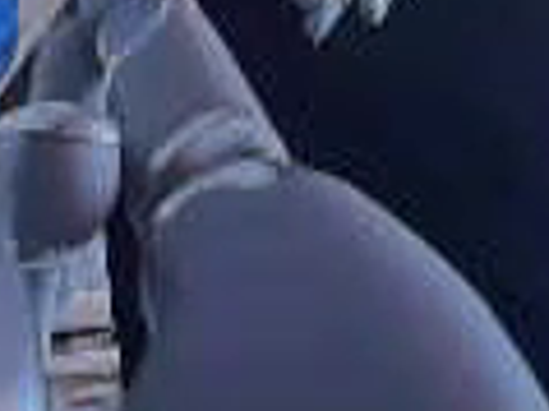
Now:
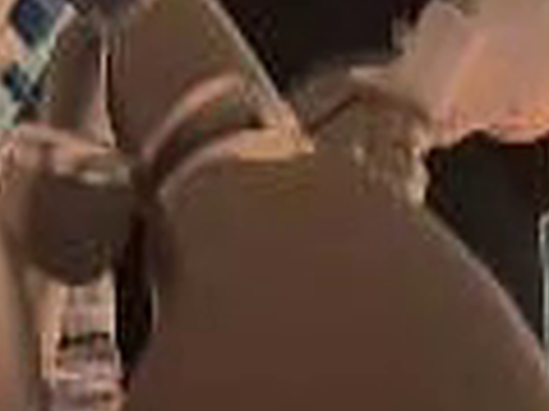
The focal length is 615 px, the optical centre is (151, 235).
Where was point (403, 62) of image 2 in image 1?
out of view
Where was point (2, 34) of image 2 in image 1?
out of view
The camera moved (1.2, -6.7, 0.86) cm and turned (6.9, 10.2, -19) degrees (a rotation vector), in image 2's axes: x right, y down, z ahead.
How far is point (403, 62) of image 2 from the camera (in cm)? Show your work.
Same point in image 1: out of view, so can't triangulate
Estimated depth: about 34.5 cm
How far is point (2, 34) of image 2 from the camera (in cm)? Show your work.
Same point in image 1: out of view, so can't triangulate
Estimated depth: about 29.9 cm
